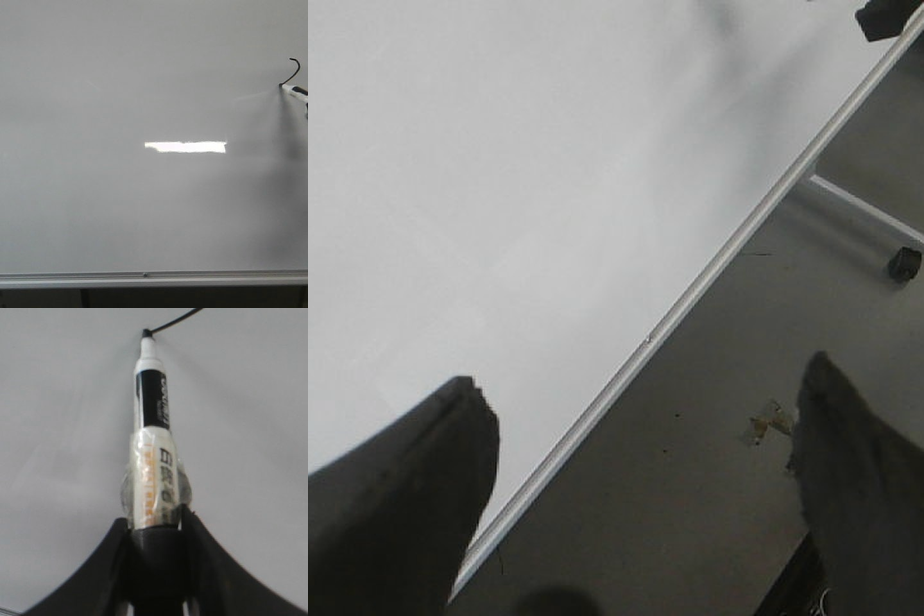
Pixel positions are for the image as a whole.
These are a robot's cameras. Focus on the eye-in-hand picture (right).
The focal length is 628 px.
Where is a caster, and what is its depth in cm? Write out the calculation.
Position in the image: (902, 266)
Opposite edges: (896, 282), (912, 249)
Span in the image = sqrt((912 - 896)^2 + (282 - 249)^2) = 37 px
True span ≈ 7.2 cm
Distance = focal length * true span / span in the image = 628 * 7.2 / 37 = 122.2 cm
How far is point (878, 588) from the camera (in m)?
0.087
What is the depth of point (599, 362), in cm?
48.1
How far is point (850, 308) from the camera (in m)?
1.257
